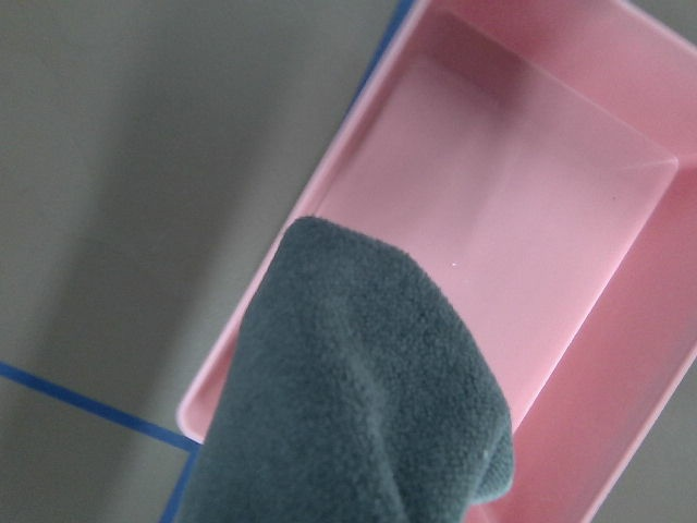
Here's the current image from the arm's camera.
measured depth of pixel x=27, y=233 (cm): 35.8
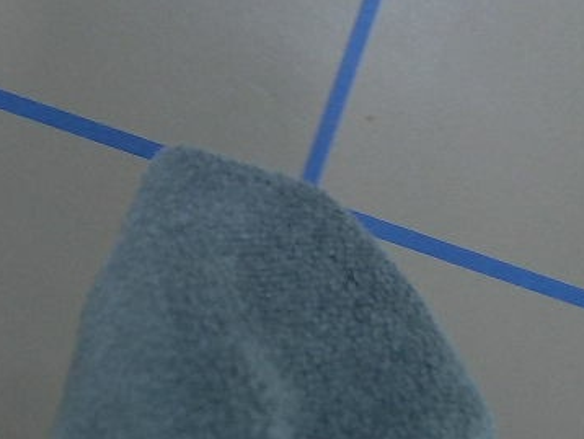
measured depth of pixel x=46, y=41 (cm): 39.2
